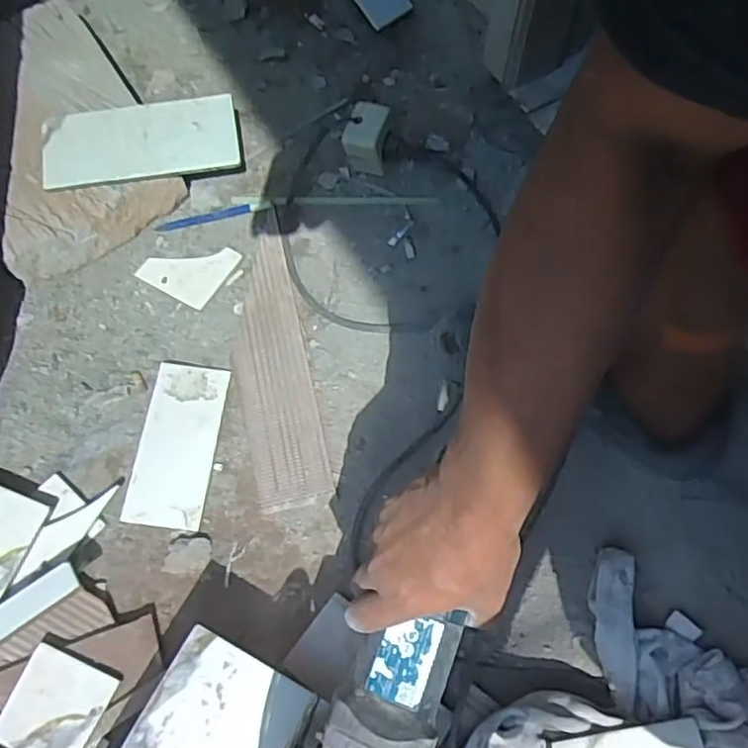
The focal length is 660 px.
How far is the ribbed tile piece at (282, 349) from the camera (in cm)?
68.4
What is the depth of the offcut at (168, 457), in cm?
65.3
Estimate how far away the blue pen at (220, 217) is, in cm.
75.2
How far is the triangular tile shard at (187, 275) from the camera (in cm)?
72.9
